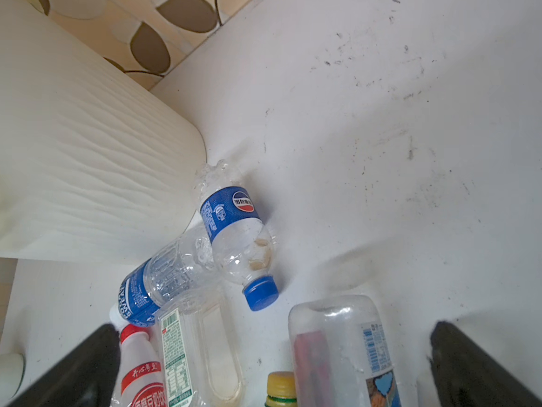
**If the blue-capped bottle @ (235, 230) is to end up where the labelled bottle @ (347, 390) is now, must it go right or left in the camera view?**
right

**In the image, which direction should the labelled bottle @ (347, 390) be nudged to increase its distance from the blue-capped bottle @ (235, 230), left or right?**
right

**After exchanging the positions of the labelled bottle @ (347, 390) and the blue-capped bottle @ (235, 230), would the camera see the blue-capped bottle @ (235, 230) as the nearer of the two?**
yes

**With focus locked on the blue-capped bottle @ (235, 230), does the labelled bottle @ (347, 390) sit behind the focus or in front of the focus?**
in front of the focus

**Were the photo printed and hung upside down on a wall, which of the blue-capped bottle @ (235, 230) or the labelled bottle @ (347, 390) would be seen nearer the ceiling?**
the labelled bottle

